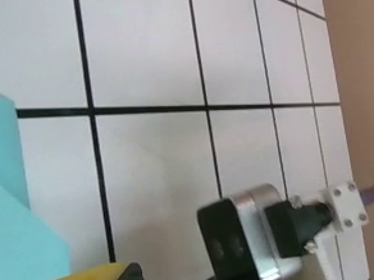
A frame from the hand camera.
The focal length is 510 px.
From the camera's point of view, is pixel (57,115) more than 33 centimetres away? no
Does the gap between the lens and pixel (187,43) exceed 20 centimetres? yes
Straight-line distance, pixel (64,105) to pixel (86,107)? 1.3 centimetres
